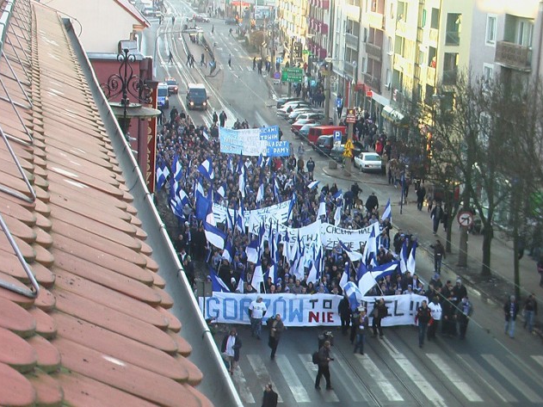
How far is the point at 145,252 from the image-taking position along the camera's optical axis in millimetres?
6534

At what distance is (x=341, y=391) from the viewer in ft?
77.2

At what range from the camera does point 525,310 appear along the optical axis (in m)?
29.4

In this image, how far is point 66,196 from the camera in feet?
22.3

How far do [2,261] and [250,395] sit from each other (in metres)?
19.3

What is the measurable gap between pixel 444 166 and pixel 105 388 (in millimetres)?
37224

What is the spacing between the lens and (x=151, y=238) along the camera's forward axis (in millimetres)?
8382

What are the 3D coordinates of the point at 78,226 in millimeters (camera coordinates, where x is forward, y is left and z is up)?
(6100, 1090, -131)

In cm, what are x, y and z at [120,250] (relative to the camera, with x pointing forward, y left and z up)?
(604, 84, -27)

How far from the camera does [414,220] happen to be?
45.1 meters

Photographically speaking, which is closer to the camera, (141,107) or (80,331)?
(80,331)

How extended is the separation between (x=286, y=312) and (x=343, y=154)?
2869 centimetres

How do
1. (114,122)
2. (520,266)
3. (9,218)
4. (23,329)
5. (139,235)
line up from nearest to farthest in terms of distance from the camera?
(23,329)
(9,218)
(139,235)
(114,122)
(520,266)

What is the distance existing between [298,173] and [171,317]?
42381 millimetres

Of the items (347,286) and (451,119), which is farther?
(451,119)

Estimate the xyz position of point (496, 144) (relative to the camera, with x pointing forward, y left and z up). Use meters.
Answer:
(34.13, -7.10, 1.85)

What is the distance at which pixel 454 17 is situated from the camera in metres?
63.2

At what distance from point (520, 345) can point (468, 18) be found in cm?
3760

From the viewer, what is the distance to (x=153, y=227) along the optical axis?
28.0ft

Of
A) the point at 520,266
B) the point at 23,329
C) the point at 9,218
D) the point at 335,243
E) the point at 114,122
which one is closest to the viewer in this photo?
the point at 23,329

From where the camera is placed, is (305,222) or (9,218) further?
(305,222)

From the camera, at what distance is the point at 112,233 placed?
6.38 m

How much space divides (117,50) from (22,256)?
38.2 m
